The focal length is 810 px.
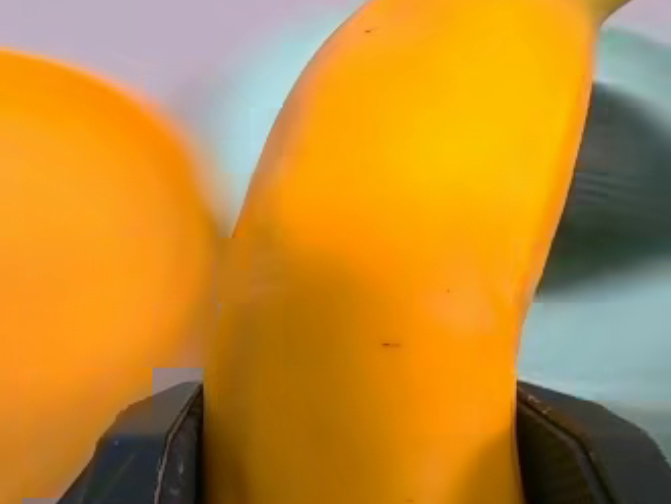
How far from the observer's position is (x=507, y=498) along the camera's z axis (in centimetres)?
7.9

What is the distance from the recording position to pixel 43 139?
267 millimetres

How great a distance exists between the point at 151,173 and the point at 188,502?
18.3 centimetres

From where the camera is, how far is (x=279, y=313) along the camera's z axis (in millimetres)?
87

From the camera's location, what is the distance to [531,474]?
0.083 meters

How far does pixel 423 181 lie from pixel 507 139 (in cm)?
1.4

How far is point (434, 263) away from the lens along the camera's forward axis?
8.9 centimetres

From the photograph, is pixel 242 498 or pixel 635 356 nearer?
pixel 242 498

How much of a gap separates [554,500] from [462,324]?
0.020m

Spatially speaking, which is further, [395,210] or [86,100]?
[86,100]

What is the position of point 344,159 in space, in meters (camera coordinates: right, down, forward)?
(0.001, -0.011, 0.098)

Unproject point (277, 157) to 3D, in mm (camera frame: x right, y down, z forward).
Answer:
(-8, -12, 104)

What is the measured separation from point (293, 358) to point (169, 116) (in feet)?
0.683

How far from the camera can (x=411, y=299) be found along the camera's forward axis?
85 mm

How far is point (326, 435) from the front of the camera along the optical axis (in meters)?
0.078

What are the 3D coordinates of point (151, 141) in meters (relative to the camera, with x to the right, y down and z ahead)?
(-0.058, -0.035, 0.256)

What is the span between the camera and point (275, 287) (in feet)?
0.293

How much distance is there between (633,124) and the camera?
301 mm

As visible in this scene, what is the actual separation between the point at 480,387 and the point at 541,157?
35 millimetres

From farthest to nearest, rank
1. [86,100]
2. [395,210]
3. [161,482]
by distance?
[86,100], [395,210], [161,482]

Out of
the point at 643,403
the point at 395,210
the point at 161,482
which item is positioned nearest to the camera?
the point at 161,482

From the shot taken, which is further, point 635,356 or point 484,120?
point 635,356
